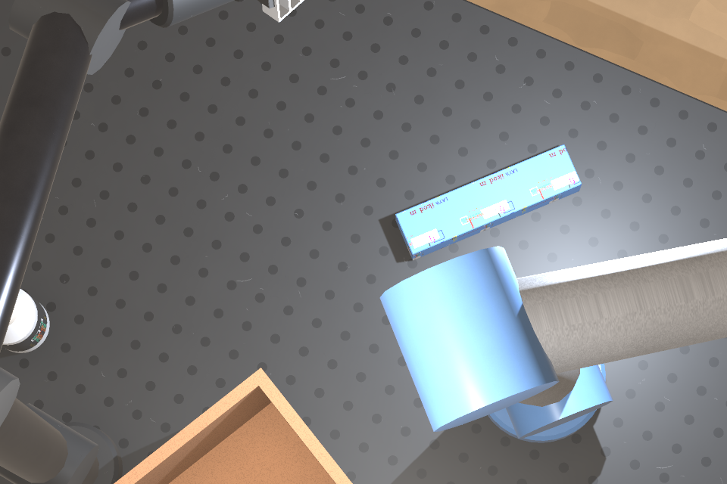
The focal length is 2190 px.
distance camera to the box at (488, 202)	2.13 meters
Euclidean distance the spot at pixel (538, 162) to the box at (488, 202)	0.06 meters
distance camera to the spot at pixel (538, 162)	2.13 meters
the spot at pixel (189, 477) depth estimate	2.13 meters
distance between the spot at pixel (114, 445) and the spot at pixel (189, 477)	0.08 meters
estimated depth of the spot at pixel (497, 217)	2.12 meters
